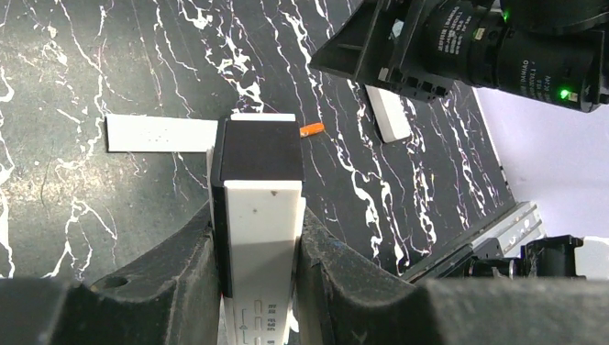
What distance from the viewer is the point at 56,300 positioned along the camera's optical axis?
0.031m

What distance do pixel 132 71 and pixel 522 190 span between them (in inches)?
29.12

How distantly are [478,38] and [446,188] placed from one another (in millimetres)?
368

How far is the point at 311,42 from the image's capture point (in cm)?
46.6

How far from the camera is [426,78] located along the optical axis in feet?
1.007

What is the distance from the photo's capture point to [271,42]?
42.2 cm

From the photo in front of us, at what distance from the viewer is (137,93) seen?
30.8 cm

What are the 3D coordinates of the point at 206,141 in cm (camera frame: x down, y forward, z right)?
(-2.7, 34.1, -8.6)

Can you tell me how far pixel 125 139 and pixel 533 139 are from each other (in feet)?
2.356

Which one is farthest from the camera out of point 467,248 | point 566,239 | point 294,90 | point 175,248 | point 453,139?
point 453,139

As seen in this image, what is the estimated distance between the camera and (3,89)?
244 millimetres

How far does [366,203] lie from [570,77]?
0.877 ft

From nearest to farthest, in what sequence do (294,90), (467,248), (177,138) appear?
(177,138) < (294,90) < (467,248)

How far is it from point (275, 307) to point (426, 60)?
224 mm

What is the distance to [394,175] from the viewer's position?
0.519 m

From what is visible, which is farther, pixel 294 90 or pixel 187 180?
pixel 294 90

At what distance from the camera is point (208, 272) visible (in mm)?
92

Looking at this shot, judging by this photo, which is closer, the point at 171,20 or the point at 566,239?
the point at 171,20

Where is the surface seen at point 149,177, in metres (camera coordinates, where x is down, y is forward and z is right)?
(0.004, 0.301, -0.122)

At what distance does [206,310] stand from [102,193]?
22.5 centimetres

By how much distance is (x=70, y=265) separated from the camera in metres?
0.251

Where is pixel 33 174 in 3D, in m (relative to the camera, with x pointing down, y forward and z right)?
(0.002, 0.247, -0.181)
